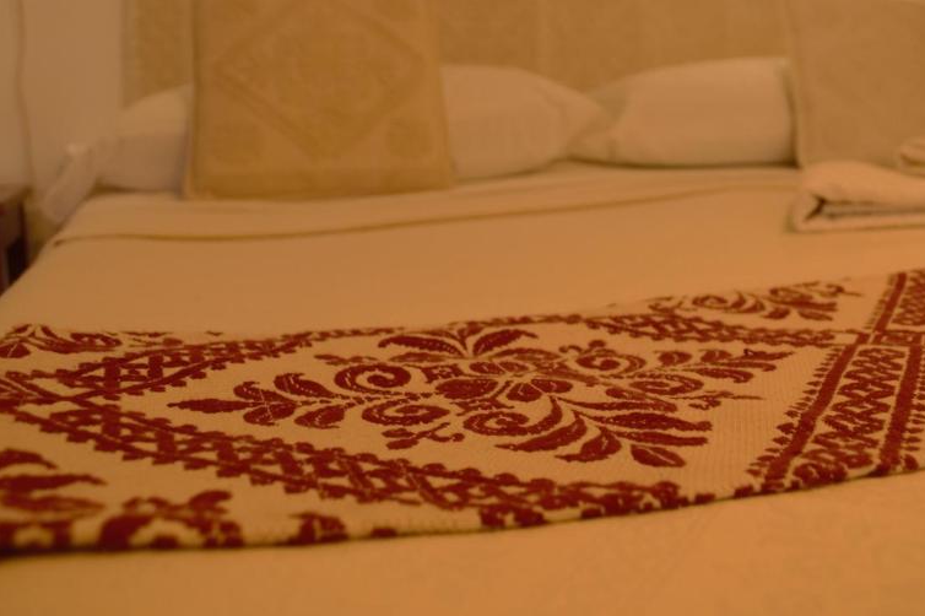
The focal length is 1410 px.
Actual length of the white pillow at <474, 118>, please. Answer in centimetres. 86.3
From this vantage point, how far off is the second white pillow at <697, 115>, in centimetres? 240.5
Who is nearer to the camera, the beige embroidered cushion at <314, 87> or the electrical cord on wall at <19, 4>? beige embroidered cushion
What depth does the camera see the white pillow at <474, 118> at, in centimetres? 227.2
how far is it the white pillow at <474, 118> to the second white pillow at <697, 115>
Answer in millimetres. 399
